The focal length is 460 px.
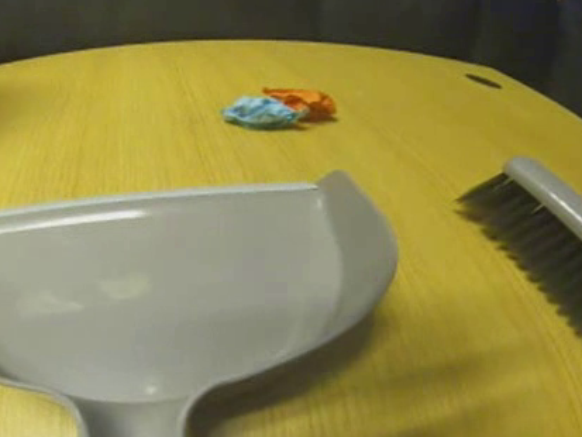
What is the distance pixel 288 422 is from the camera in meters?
0.158

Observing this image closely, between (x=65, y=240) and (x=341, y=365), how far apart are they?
148 millimetres

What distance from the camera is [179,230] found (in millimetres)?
216

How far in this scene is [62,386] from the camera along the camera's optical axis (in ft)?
0.479

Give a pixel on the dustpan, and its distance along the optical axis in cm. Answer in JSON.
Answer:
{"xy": [152, 288], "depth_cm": 19.1}

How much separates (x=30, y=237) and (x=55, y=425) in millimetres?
112

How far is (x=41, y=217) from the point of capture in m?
0.206

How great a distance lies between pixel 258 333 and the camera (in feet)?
0.598

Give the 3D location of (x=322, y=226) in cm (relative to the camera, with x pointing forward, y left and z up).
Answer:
(23.2, -1.6, -0.4)

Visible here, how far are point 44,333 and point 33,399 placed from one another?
3.4cm

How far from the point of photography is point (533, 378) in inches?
7.76

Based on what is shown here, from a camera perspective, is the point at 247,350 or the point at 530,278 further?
the point at 530,278

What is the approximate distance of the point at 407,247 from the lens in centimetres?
26.2

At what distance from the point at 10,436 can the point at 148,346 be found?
0.072 meters

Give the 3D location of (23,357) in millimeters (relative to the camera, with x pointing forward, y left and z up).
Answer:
(152, 109, -62)

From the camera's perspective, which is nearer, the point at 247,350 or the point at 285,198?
the point at 247,350

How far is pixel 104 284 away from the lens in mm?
188
